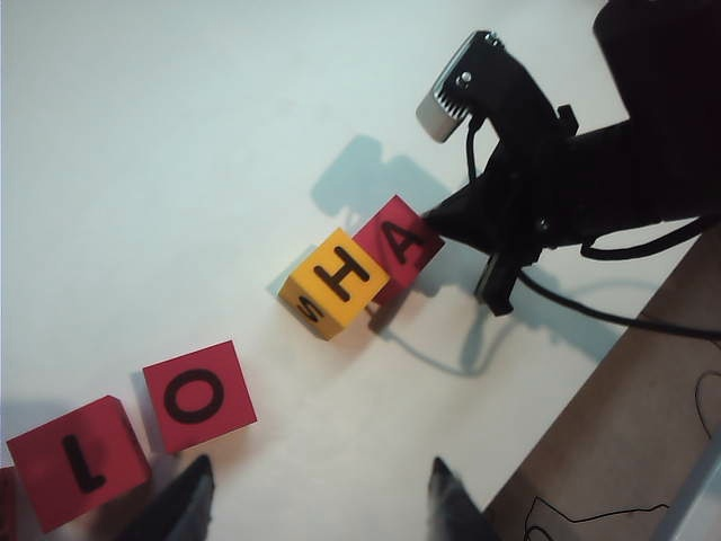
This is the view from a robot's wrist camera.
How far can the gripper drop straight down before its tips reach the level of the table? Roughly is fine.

26 centimetres

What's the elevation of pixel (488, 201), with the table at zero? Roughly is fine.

13 centimetres

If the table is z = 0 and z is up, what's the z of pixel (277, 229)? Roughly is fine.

0 centimetres

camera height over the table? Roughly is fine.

36 centimetres

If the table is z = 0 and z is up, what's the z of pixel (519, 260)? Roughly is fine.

13 centimetres

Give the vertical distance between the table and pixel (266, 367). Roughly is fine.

0 centimetres

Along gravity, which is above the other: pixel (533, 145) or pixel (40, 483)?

pixel (533, 145)

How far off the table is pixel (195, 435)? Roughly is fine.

5 centimetres

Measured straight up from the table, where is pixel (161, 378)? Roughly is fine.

5 centimetres

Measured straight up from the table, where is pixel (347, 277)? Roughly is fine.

6 centimetres

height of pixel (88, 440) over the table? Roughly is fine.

5 centimetres

